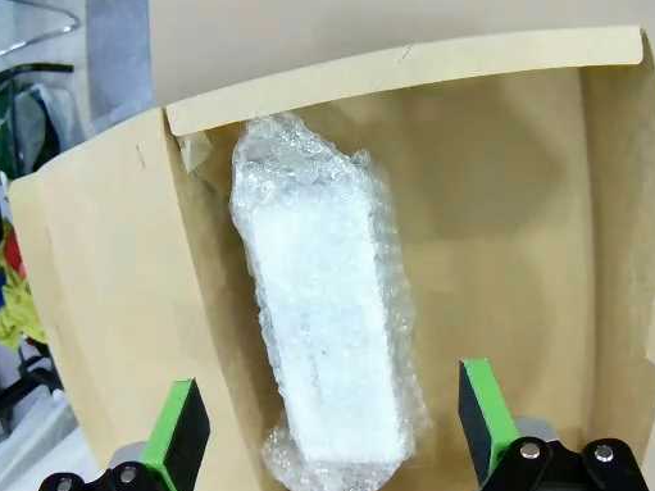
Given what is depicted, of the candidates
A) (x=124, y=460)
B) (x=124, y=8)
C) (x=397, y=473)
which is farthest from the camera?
(x=124, y=8)

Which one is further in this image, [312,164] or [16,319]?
[16,319]

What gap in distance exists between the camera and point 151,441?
0.365ft

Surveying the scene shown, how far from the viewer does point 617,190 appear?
19.2 centimetres

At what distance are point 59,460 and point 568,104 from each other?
5.323 ft

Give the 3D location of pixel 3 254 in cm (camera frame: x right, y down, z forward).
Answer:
(-101.2, 2.5, 120.8)

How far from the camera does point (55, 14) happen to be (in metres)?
1.219

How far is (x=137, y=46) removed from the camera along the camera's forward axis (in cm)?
118.1

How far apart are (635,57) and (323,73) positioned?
0.350ft

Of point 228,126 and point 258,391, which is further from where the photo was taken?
point 258,391

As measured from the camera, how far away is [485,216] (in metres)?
0.234

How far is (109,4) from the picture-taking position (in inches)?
46.07

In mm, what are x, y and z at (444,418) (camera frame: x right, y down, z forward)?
(72, 107, 269)

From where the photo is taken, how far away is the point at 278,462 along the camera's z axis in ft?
0.672

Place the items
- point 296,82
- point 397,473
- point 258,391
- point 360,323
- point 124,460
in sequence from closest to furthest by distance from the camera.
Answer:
point 124,460 < point 296,82 < point 360,323 < point 258,391 < point 397,473

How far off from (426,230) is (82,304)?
0.209 m

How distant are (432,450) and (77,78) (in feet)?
4.759

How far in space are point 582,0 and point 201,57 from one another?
0.215 meters

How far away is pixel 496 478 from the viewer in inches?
3.33

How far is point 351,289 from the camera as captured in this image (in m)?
0.181

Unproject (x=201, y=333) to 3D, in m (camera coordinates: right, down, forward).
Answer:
(-0.054, 0.038, 0.192)

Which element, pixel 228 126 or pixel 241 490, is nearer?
pixel 228 126

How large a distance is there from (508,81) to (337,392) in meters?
0.172
